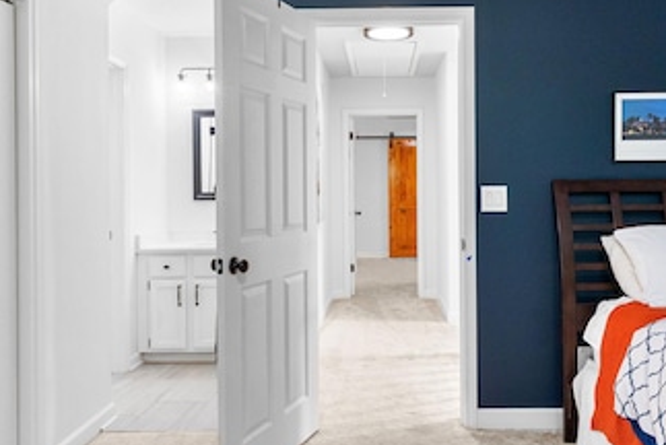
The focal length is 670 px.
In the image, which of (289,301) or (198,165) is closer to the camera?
(289,301)

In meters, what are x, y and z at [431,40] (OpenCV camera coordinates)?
(0.87, -1.60, 5.74)

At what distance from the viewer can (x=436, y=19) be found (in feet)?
11.4

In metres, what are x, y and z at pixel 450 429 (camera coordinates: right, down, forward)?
(0.61, 1.07, 3.48)

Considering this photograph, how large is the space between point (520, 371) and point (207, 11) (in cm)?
318

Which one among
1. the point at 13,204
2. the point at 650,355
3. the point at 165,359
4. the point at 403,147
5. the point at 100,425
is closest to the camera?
the point at 650,355

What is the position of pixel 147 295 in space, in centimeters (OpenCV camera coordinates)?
(-130, 51, 484)

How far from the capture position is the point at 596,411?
2846 millimetres

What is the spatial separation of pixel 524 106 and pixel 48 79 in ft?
7.56

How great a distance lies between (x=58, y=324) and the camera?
3.15 metres

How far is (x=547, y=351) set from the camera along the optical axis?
346 centimetres

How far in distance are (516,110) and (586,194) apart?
1.87 ft

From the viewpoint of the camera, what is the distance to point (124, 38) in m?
4.66

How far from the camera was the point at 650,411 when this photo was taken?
2.26 meters

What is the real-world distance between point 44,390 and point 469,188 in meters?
2.22

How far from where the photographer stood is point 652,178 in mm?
3374

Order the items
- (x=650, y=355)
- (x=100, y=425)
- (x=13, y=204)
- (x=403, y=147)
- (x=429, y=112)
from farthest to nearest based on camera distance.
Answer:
1. (x=403, y=147)
2. (x=429, y=112)
3. (x=100, y=425)
4. (x=13, y=204)
5. (x=650, y=355)

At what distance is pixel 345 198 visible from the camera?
7.71m

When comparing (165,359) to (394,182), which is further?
(394,182)

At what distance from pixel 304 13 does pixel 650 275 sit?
2095 mm

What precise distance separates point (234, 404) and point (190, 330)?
7.02 feet

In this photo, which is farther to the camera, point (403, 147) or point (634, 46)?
point (403, 147)

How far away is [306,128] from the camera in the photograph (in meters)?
3.41
